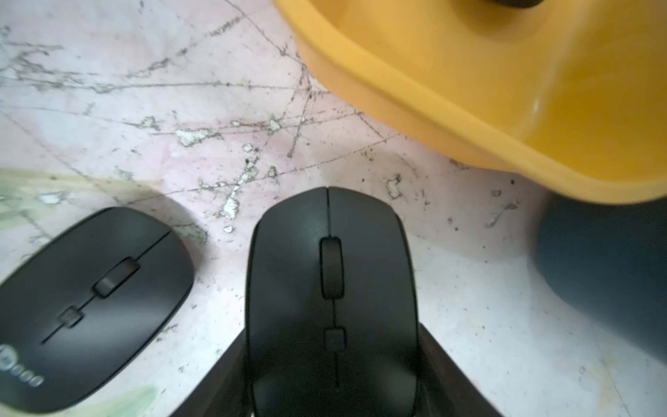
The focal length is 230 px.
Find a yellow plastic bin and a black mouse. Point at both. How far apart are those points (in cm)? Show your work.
Yellow plastic bin: pixel (533, 91), depth ≈ 12.7 cm
Black mouse: pixel (332, 299), depth ≈ 7.4 cm
Gap across the image ≈ 13.9 cm
Depth gap = 12.7 − 7.4 = 5.3 cm
Distance = √(gap across the image² + depth gap²) = √(13.9² + 5.3²) = 14.9 cm
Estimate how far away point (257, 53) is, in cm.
11.4
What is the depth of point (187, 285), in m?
0.11
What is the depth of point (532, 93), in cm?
12.7
